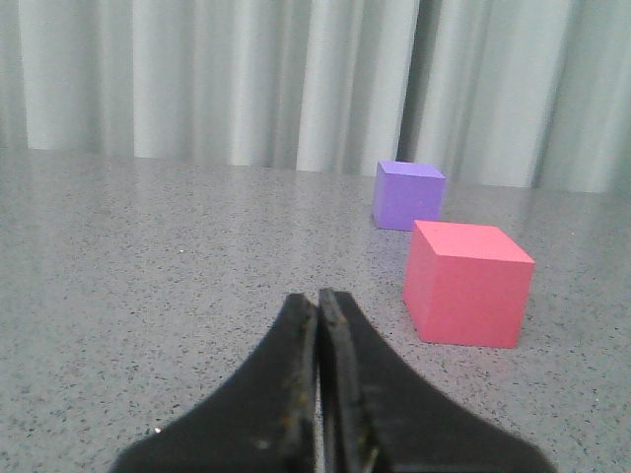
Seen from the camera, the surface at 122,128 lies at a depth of 71.0 centimeters.
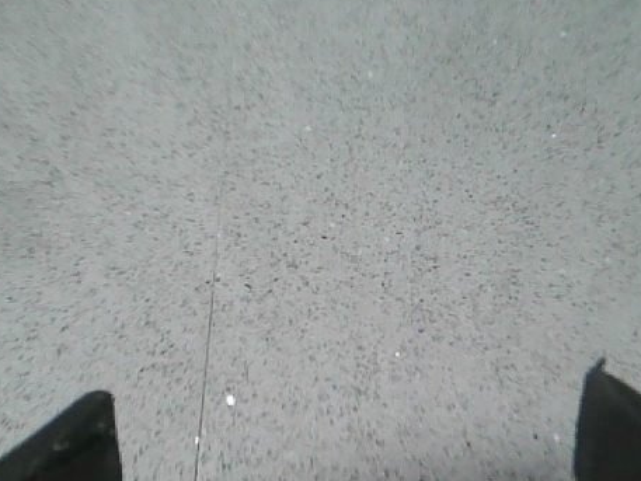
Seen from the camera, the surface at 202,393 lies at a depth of 33.5 centimeters.
